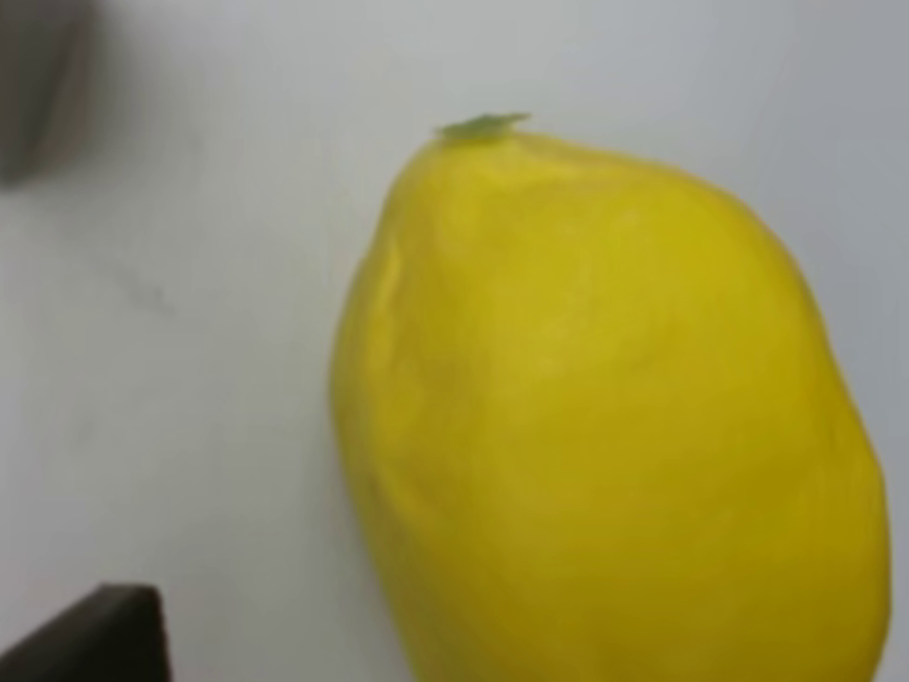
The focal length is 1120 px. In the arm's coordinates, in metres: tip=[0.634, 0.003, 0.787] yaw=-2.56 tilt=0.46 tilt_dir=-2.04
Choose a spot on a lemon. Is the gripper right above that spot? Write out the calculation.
Lemon: at (606, 471)
Spot straight below the gripper: (605, 642)
Error right in the image ≈ 0.000 m
Error up in the image ≈ 0.019 m
Image right, in the arm's axes = (cos(yaw), sin(yaw)) = (cos(-2.56), sin(-2.56)) = (-0.836, -0.549)
Image up, in the arm's axes = (-sin(yaw), cos(yaw)) = (0.549, -0.836)
Move = error right × image right + error up × image up = 0.000 × (-0.836, -0.549) + 0.019 × (0.549, -0.836) = (0.010, -0.016) m
Target = tip + move = (0.634, 0.003) + (0.010, -0.016) = (0.644, -0.013) m
Length of the move = √(0.010² + (-0.016)²) = 0.019 m
Lined up (within 0.02 m)? 0.019 < 0.02, so yes
